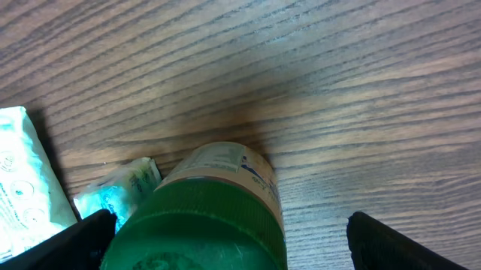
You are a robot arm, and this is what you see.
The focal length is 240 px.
Question: Suppose someone exchanges the positions of the green-lidded jar near column 204, row 226 and the teal packet near column 117, row 193; where would the teal packet near column 117, row 193 sit relative to the green-lidded jar near column 204, row 226 in the photo, left or right?
Answer: Right.

Question: If the teal packet near column 117, row 193 were pushed to the right in the image, would it end up nearer the photo's centre?
Answer: Yes.

Question: Does the green-lidded jar near column 204, row 226 fail to be farther from the camera than the teal packet near column 117, row 193?
Answer: Yes.

